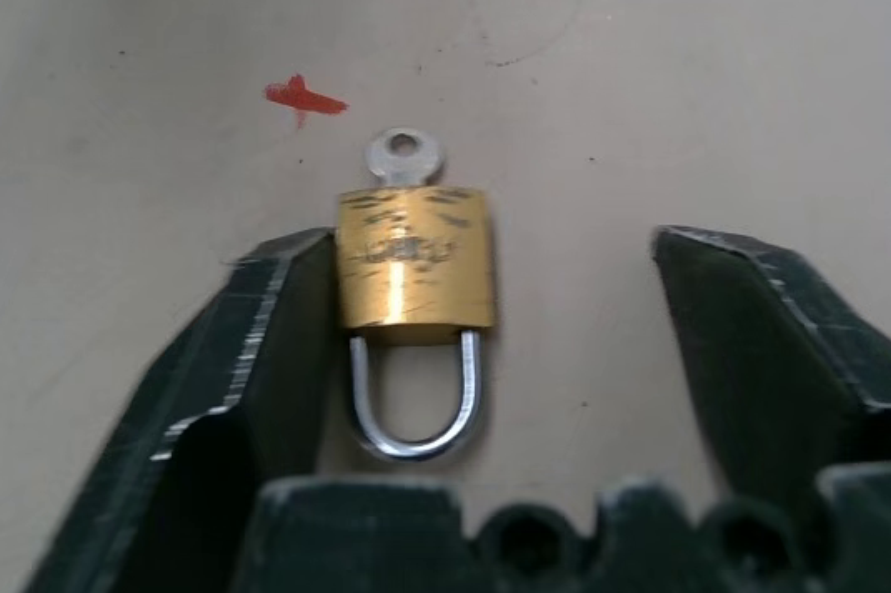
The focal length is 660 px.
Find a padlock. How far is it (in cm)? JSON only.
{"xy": [412, 235], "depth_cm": 10.1}
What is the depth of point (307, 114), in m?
0.122
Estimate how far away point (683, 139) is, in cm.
11.8
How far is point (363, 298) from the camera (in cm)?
9.6
